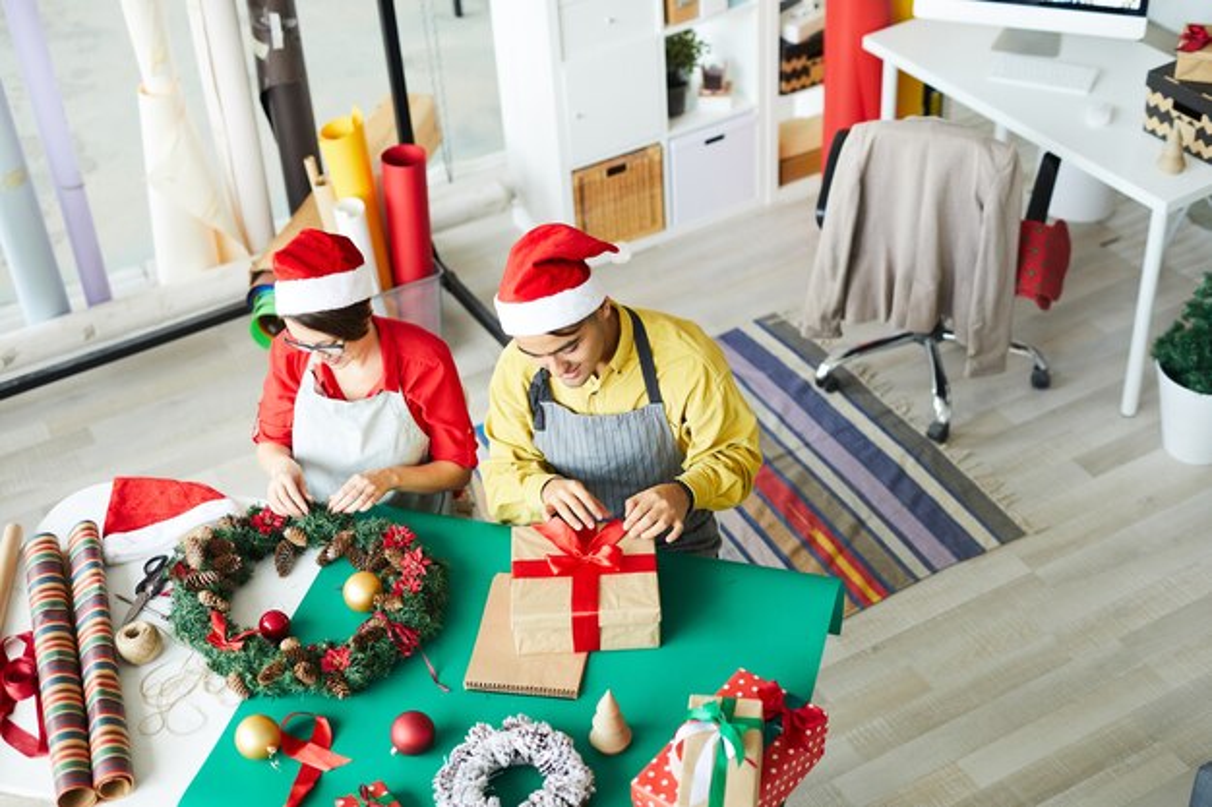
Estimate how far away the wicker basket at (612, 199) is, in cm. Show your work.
Opposite edges: (618, 156), (618, 243)
Real span ~ 28.1 cm
Span in pixels = 243 - 156 = 87 px
Focal length ~ 1450 px
Distance from the camera = focal length * real span / span in pixels = 1450 * 28.1 / 87 = 468.3 cm
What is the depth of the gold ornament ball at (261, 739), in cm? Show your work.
Opposite edges: (234, 736), (282, 736)
Real span ~ 7.3 cm
Span in pixels = 282 - 234 = 48 px
Distance from the camera = focal length * real span / span in pixels = 1450 * 7.3 / 48 = 220.5 cm
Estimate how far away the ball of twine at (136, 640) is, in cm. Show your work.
Opposite edges: (114, 643), (163, 643)
Real span ~ 8.0 cm
Span in pixels = 163 - 114 = 49 px
Distance from the camera = focal length * real span / span in pixels = 1450 * 8.0 / 49 = 236.7 cm
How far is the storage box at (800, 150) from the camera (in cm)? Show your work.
Opposite edges: (799, 117), (799, 179)
Real span ~ 21.3 cm
Span in pixels = 179 - 117 = 62 px
Distance from the camera = focal length * real span / span in pixels = 1450 * 21.3 / 62 = 498.1 cm
